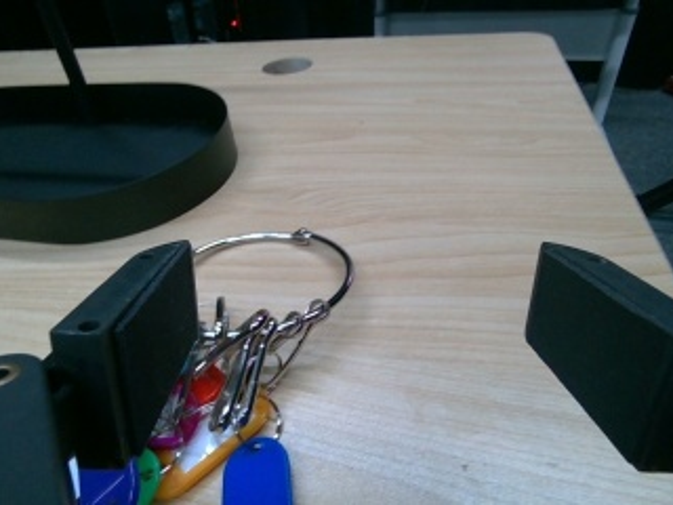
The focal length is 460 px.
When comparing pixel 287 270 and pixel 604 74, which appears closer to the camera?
pixel 287 270

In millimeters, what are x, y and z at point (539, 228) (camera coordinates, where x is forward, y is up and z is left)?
(225, 12, -99)

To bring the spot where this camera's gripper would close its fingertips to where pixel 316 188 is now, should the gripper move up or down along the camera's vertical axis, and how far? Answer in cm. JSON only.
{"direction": "up", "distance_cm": 4.4}

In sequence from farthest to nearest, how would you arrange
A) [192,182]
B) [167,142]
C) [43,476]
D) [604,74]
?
[604,74] → [167,142] → [192,182] → [43,476]

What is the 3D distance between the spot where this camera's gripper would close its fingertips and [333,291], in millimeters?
92

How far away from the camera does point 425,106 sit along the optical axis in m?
0.346

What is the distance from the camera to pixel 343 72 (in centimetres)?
41.8

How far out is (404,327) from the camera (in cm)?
18.5

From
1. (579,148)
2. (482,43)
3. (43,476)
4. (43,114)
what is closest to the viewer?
(43,476)

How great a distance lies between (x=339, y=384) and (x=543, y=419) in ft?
0.226

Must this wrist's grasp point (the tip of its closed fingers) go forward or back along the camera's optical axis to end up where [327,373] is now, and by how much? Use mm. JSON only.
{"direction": "forward", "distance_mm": 58}

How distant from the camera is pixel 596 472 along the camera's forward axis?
137mm

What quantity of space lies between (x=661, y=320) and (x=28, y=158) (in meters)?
0.391

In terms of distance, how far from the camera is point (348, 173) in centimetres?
27.9

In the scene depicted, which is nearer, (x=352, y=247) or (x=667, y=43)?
(x=352, y=247)

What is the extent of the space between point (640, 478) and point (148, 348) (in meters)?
0.143

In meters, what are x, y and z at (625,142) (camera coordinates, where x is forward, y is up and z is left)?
(1.525, 0.366, -0.955)

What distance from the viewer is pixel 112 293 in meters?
0.074

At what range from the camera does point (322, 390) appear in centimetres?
16.5

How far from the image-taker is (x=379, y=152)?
11.70 inches

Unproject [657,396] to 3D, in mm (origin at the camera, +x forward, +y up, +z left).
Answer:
(66, -21, -46)

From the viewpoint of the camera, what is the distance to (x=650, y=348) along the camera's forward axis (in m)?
0.067

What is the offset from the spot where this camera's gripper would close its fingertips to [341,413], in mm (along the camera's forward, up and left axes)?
(45, -49, 4)

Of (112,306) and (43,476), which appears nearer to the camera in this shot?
(43,476)

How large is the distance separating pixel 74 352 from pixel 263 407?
100mm
